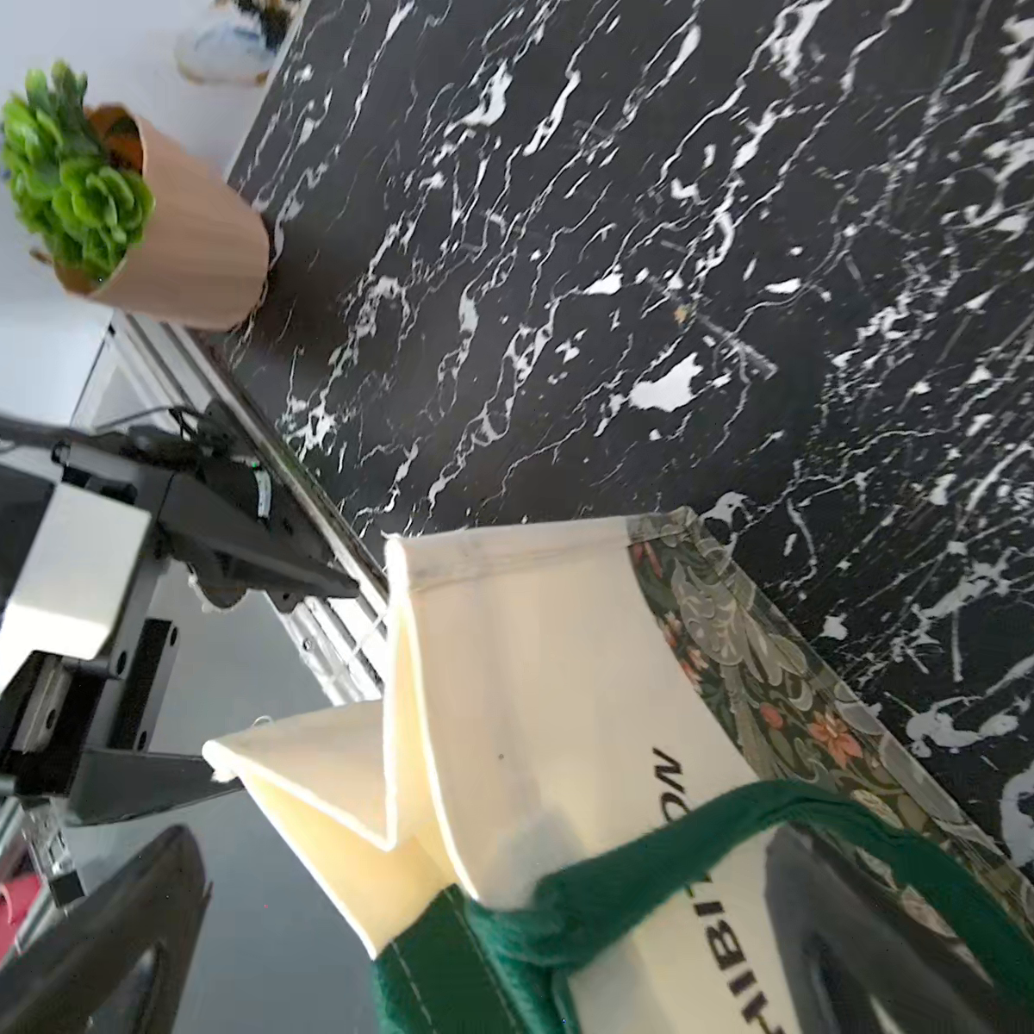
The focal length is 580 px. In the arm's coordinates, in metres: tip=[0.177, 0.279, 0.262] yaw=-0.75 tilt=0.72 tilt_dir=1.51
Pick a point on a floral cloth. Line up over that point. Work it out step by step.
Floral cloth: pixel (789, 713)
Spot straight below the gripper: (634, 729)
Error right in the picture ≈ 0.036 m
Error up in the picture ≈ -0.014 m, ignoring height (the point only appears above the landing spot because of the viewpoint)
Picture right, in the arm's axes = (cos(yaw), sin(yaw)) = (cos(-0.75), sin(-0.75)) = (0.732, -0.682)
Picture up, in the arm's axes = (-sin(yaw), cos(yaw)) = (0.682, 0.732)
Move = error right × picture right + error up × picture up = 0.036 × (0.732, -0.682) + (-0.014) × (0.682, 0.732) = (0.017, -0.035) m
Goal = tip + move = (0.177, 0.279) + (0.017, -0.035) = (0.194, 0.244) m
Length of the move = √(0.017² + (-0.035)²) = 0.039 m
Lined up before moving (within 0.02 m)? 0.039 ≥ 0.02, so no
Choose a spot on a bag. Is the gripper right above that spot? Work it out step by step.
Bag: pixel (531, 820)
Spot straight below the gripper: (634, 729)
Error right in the picture ≈ -0.010 m
Error up in the picture ≈ -0.010 m
Picture right, in the arm's axes = (cos(yaw), sin(yaw)) = (cos(-0.75), sin(-0.75)) = (0.732, -0.682)
Picture up, in the arm's axes = (-sin(yaw), cos(yaw)) = (0.682, 0.732)
Move = error right × picture right + error up × picture up = -0.010 × (0.732, -0.682) + (-0.010) × (0.682, 0.732) = (-0.014, 0.000) m
Goal = tip + move = (0.177, 0.279) + (-0.014, 0.000) = (0.163, 0.279) m
Length of the move = √((-0.014)² + 0.000²) = 0.014 m
Lined up (within 0.02 m)? 0.014 < 0.02, so yes
